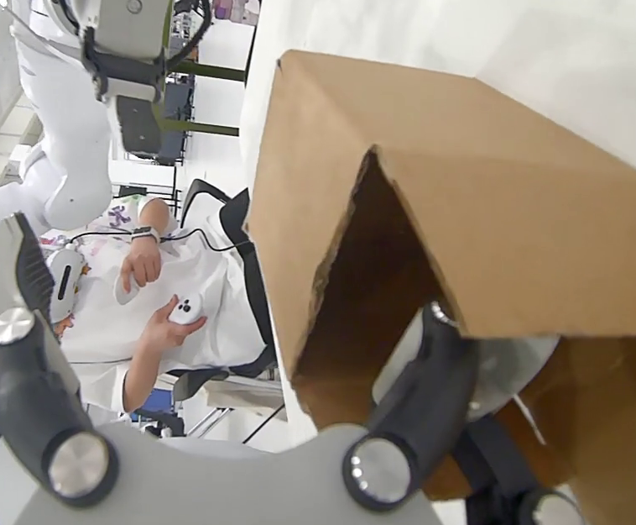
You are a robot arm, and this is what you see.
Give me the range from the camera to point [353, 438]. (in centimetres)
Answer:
7.0
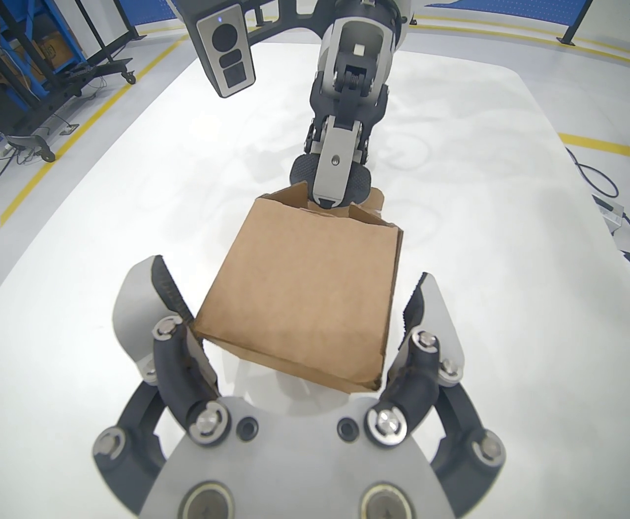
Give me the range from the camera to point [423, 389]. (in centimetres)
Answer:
7.0
